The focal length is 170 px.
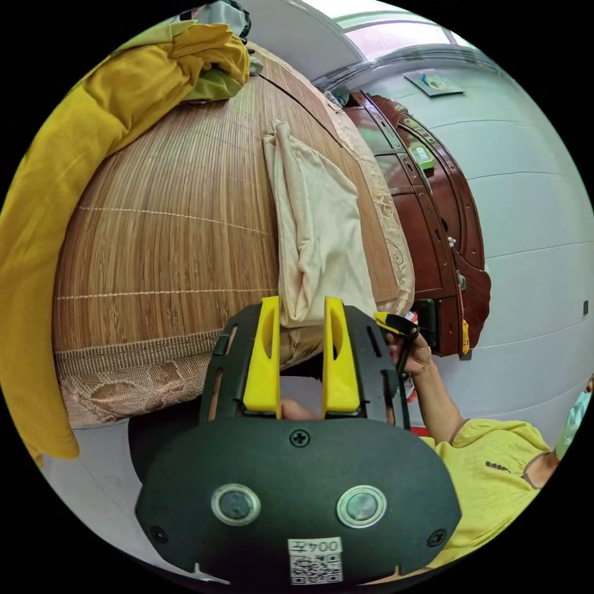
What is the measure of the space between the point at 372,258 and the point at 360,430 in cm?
77.7

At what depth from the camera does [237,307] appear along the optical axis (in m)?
0.223

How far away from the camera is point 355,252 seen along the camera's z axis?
0.501 metres

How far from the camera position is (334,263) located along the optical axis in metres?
0.365

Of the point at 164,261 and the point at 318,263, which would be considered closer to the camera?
the point at 164,261

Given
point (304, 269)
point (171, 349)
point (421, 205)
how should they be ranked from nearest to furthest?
point (171, 349)
point (304, 269)
point (421, 205)

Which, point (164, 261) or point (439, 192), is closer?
point (164, 261)

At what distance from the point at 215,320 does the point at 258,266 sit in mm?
108

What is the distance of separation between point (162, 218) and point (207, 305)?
126mm

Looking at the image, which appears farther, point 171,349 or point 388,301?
point 388,301

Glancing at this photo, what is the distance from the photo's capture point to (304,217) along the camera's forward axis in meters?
0.296

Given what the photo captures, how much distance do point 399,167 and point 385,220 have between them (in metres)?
0.718

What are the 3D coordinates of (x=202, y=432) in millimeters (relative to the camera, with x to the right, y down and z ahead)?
(-35, 46, 45)

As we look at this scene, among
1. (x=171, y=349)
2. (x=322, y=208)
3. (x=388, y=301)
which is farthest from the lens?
(x=388, y=301)

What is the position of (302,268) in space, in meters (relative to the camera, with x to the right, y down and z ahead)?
(0.003, -0.053, 0.268)

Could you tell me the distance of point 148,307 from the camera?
140mm

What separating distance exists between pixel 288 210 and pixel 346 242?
0.211 m

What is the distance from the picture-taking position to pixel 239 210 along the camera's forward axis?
24.7 centimetres

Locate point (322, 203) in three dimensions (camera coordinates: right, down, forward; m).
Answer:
(0.051, -0.240, 0.380)

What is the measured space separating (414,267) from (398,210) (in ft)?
1.632

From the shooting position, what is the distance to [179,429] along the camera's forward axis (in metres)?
0.158

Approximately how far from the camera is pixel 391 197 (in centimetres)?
115.5

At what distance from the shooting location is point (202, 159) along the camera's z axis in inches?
7.86
